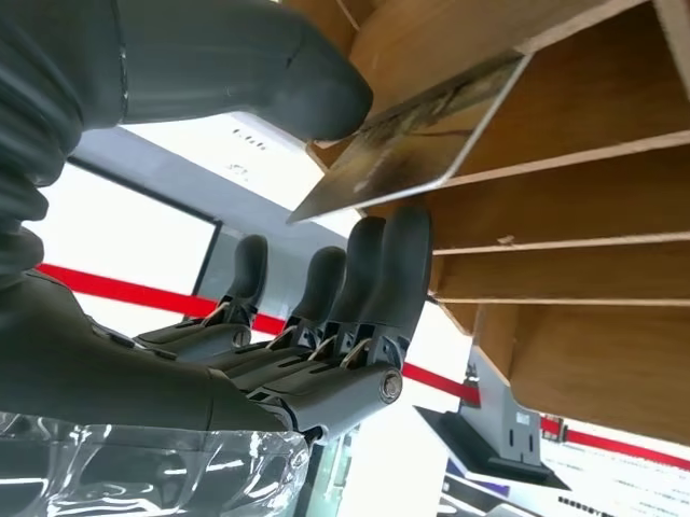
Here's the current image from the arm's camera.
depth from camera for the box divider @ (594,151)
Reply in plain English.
0.096 m.
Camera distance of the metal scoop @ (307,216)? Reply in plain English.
I don't see a metal scoop.
